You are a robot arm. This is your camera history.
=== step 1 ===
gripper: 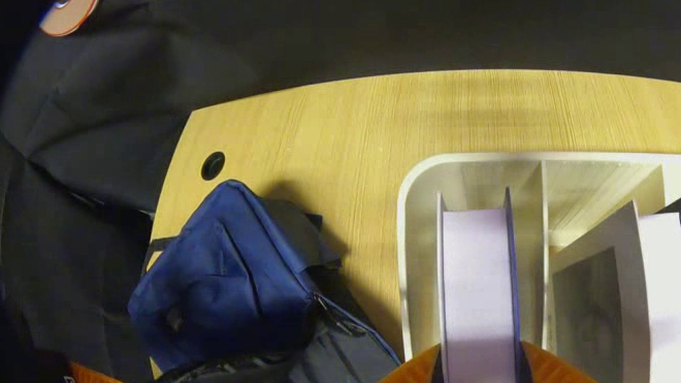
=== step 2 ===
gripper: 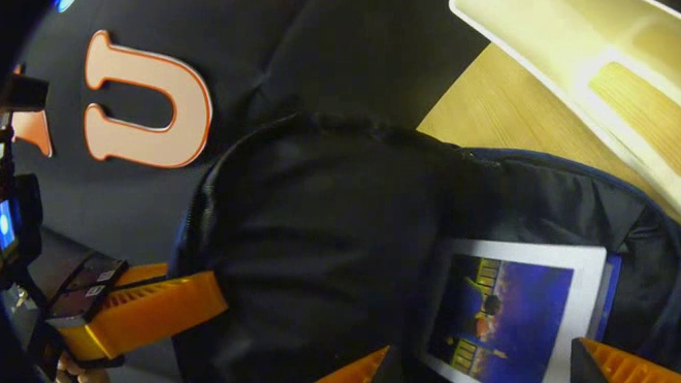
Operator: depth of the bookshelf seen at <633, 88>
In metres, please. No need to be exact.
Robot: It's about 0.20 m away.
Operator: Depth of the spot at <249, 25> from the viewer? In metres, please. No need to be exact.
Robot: Roughly 0.41 m from the viewpoint.
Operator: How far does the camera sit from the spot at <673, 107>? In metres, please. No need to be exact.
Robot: 0.16 m or so.
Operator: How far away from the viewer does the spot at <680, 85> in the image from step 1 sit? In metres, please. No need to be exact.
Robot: That's 0.27 m.
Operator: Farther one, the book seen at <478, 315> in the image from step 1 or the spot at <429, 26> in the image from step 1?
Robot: The spot at <429, 26> in the image from step 1 is more distant.
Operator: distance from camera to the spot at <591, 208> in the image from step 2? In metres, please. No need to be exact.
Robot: The depth is 0.19 m.
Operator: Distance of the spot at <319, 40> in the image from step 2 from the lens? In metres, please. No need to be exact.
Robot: Maybe 0.44 m.
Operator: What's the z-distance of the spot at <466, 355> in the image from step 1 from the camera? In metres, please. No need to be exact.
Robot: It's roughly 0.12 m from the lens.
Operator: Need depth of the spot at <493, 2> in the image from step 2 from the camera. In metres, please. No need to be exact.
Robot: I'd estimate 0.23 m.
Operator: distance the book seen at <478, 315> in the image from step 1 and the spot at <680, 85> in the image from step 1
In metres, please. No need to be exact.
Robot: My estimate is 0.51 m.
